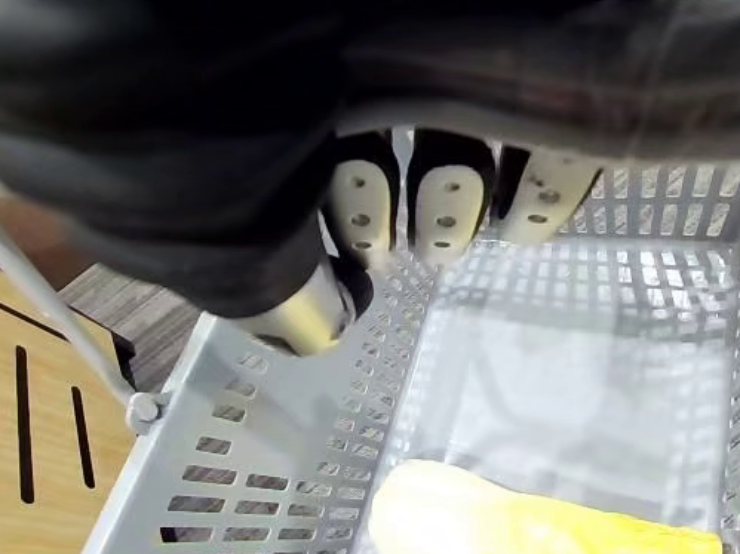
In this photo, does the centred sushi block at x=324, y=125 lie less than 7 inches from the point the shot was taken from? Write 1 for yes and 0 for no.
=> I don't see any centred sushi block in this image.
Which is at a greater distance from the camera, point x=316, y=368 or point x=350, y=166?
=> point x=316, y=368
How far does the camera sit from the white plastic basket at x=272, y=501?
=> 9.3 inches
